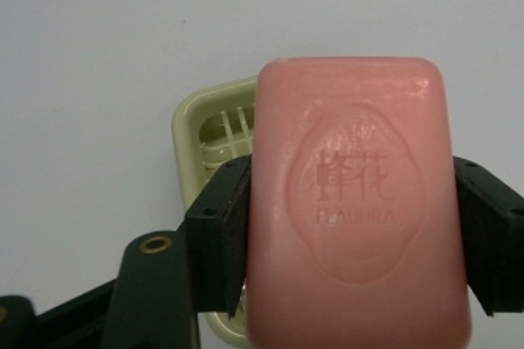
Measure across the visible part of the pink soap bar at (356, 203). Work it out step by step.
Real span: about 4.9 cm
Edge pixels: (251, 203), (455, 203)
Apparent span = 455 - 251 = 204 px
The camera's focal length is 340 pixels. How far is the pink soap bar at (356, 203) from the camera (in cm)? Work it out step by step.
Depth = focal length * real span / apparent span = 340 * 4.9 / 204 = 8.2 cm
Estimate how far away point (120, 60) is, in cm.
22.3
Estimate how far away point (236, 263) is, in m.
0.08
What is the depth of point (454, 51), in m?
0.23
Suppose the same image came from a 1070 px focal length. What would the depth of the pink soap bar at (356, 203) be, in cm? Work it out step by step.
Depth = focal length * real span / apparent span = 1070 * 4.9 / 204 = 25.7 cm
